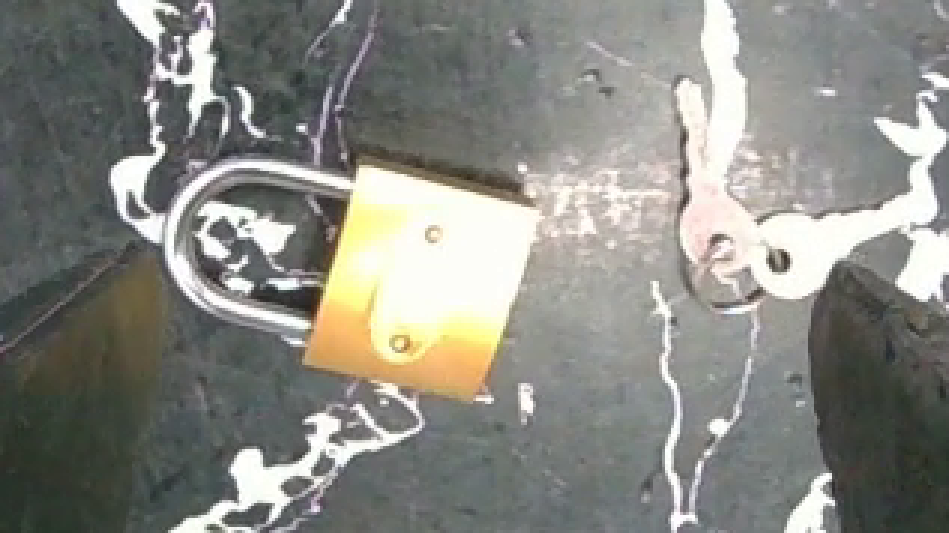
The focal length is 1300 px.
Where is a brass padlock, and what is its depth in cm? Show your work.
Location: (438, 235)
Endpoints: (166, 219), (509, 304)
Size in the image = √((509 − 166)² + (304 − 219)²) = 353 px
Physical size ≈ 5.9 cm
Distance = focal length × physical size ÷ size in the image = 1300 × 5.9 ÷ 353 = 21.7 cm
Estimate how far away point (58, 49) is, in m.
0.209
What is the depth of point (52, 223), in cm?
21.5
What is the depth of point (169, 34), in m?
0.211
